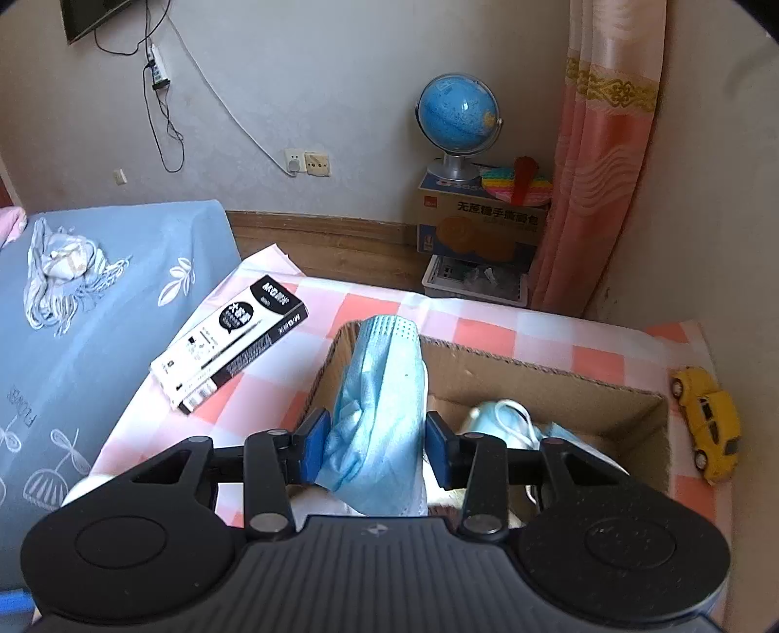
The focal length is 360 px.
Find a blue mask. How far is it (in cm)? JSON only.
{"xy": [371, 467], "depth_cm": 11.5}
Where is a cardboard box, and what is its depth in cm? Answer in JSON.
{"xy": [463, 223], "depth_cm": 87.7}
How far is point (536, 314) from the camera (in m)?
0.328
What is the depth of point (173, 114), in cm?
105.7
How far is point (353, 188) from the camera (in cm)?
117.6
